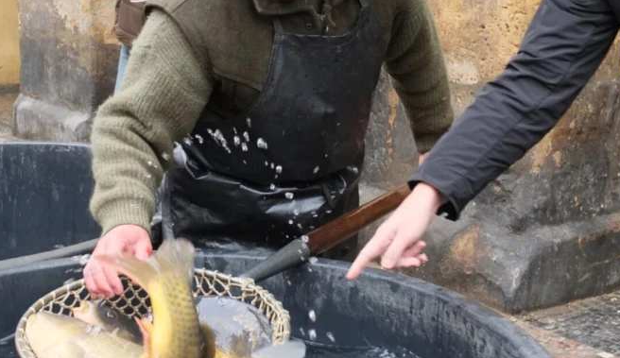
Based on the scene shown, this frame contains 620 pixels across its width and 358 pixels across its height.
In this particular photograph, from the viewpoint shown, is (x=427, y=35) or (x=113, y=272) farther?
(x=427, y=35)

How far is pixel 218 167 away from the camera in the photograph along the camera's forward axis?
9.39 feet

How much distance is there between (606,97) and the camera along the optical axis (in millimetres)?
4739

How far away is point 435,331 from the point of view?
2552mm

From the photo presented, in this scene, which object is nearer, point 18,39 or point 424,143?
point 424,143

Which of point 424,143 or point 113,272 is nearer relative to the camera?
point 113,272

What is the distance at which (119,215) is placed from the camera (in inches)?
91.6

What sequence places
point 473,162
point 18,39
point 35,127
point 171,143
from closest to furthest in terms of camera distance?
1. point 473,162
2. point 171,143
3. point 35,127
4. point 18,39

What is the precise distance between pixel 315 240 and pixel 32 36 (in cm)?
616

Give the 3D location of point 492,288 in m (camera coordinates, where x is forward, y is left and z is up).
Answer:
(4.64, -0.76, -0.46)

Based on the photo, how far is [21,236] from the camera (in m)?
4.01

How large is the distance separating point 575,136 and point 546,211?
0.34 m

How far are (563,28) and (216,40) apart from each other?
80 cm

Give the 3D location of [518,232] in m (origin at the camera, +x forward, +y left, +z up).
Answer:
(4.69, -0.88, -0.23)

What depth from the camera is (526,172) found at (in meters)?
4.65

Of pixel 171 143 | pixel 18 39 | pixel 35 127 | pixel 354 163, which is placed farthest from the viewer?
pixel 18 39

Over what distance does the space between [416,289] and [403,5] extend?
738 millimetres

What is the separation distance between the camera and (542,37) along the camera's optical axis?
2.24 m

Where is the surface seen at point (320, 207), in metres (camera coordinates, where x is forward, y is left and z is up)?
(2.91, -0.03, -0.07)

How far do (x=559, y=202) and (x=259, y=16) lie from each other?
97.0 inches

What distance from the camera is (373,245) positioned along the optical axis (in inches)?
78.1

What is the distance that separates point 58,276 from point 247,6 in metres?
0.83

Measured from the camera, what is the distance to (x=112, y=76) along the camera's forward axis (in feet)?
25.2
